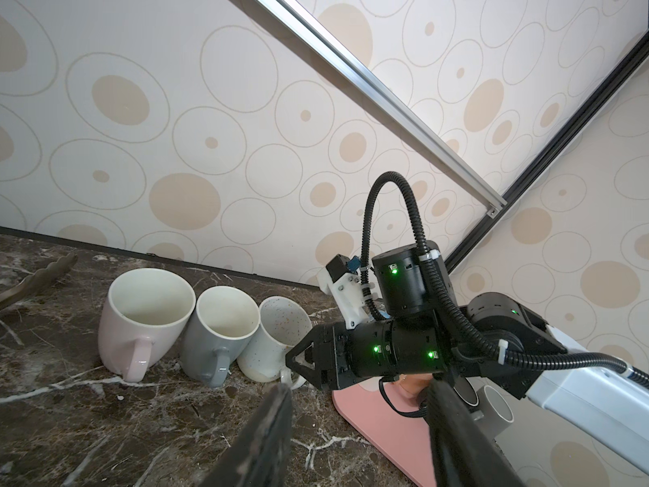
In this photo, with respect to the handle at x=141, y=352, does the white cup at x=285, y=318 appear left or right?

right

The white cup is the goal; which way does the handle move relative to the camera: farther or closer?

farther

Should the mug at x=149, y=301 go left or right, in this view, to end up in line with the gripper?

right

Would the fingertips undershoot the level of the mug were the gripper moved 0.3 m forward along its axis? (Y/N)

N

